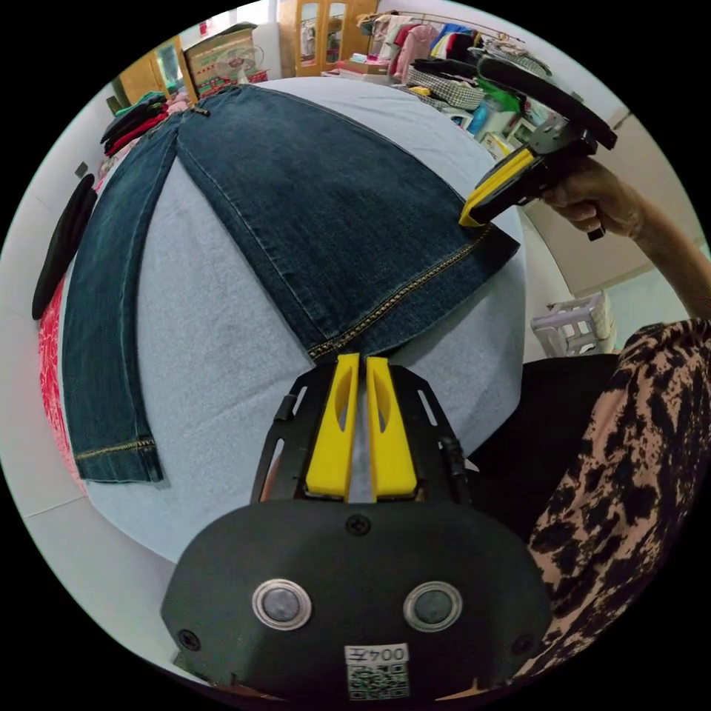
Prompt: Give the depth of the surface at x=265, y=393 relative to the camera. Measure in centimeters.
Response: 21.6cm

Prompt: Give me the depth of the surface at x=325, y=208. Measure in centimeters.
Response: 23.8cm

Prompt: Could you check which is nearer to the camera, the surface at x=471, y=257 or the surface at x=253, y=391?
Response: the surface at x=253, y=391

Prompt: How far is the surface at x=325, y=208 to the surface at x=253, y=391? Measure in centimeters.
Response: 25.6cm

Prompt: I want to know how far the surface at x=266, y=266 is from the camera. Measure in centimeters.
Response: 22.1cm

Prompt: How far off is the surface at x=498, y=204 from whoever took this picture? Measure in centimeters.
Response: 19.1cm

Prompt: Find the depth of the surface at x=294, y=306. Measure in centimeters.
Response: 21.9cm

Prompt: Determine the distance from the surface at x=265, y=393 to the surface at x=471, y=257. Measure in centimeters.
Response: 32.2cm

